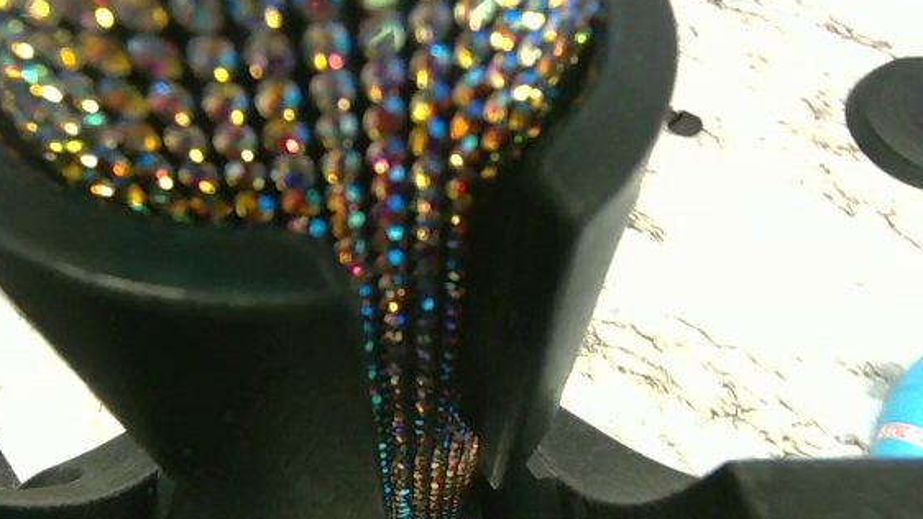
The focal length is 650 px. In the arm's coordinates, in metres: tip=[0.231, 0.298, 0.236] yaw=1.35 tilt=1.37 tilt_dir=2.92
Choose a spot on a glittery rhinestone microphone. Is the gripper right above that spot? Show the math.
Glittery rhinestone microphone: at (319, 55)
Where the gripper would land: (401, 508)
Gap right in the image: about 0.003 m
Gap up in the image: about -0.020 m, ignoring height (the point only appears above the landing spot because of the viewpoint)
Image right, in the arm's axes = (cos(yaw), sin(yaw)) = (cos(1.35), sin(1.35)) = (0.219, 0.976)
Image up, in the arm's axes = (-sin(yaw), cos(yaw)) = (-0.976, 0.219)
Move = gap right * image right + gap up * image up = 0.003 * (0.219, 0.976) + (-0.020) * (-0.976, 0.219) = (0.020, -0.001) m
New position = tip + move = (0.231, 0.298) + (0.020, -0.001) = (0.251, 0.297) m
Length of the move = sqrt(0.020^2 + (-0.001)^2) = 0.02002 m
Lined up (within 0.02 m)? 0.02002 >= 0.02, so no
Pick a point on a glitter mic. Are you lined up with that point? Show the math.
Glitter mic: at (242, 96)
Where the gripper would land: (401, 508)
Gap right in the image: about -0.002 m
Gap up in the image: about -0.022 m, ignoring height (the point only appears above the landing spot because of the viewpoint)
Image right, in the arm's axes = (cos(yaw), sin(yaw)) = (cos(1.35), sin(1.35)) = (0.219, 0.976)
Image up, in the arm's axes = (-sin(yaw), cos(yaw)) = (-0.976, 0.219)
Move = gap right * image right + gap up * image up = -0.002 * (0.219, 0.976) + (-0.022) * (-0.976, 0.219) = (0.021, -0.007) m
New position = tip + move = (0.231, 0.298) + (0.021, -0.007) = (0.252, 0.291) m
Length of the move = sqrt(0.021^2 + (-0.007)^2) = 0.022 m
Lined up (within 0.02 m)? 0.022 >= 0.02, so no
